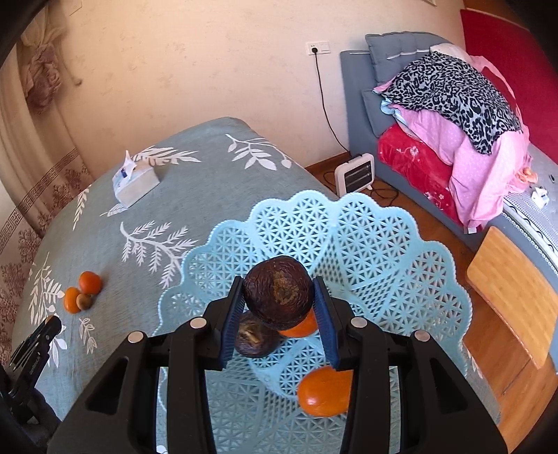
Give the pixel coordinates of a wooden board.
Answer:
[513, 290]

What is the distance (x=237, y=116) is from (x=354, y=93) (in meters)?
0.785

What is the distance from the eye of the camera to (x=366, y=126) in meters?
1.238

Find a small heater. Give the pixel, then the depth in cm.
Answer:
[354,174], 120.8 cm

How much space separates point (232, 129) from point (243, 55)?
2.647 ft

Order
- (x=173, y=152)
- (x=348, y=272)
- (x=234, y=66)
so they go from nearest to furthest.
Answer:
(x=348, y=272), (x=173, y=152), (x=234, y=66)

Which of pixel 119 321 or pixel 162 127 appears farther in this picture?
pixel 162 127

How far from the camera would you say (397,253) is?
5.69 inches

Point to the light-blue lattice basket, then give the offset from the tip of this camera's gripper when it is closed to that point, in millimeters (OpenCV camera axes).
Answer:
[377, 244], offset (80, -24, 30)

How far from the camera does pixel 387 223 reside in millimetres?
150

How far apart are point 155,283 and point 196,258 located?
0.326 feet

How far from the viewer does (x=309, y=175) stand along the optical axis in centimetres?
29.7

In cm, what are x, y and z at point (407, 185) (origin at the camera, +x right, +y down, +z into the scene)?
(81.1, -27.2, 112.9)

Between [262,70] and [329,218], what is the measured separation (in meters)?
1.192

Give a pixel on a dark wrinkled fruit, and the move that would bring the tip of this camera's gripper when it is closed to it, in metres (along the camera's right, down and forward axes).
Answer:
(278,297), offset (0.000, -0.002, -0.023)

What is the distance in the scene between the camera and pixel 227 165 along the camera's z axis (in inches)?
14.19

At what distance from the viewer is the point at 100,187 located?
0.445 m

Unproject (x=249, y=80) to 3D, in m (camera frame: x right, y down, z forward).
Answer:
(-0.148, -0.831, 0.983)

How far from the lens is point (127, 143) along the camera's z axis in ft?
2.954

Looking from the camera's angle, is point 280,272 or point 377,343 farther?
point 280,272

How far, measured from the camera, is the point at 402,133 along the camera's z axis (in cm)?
102.9
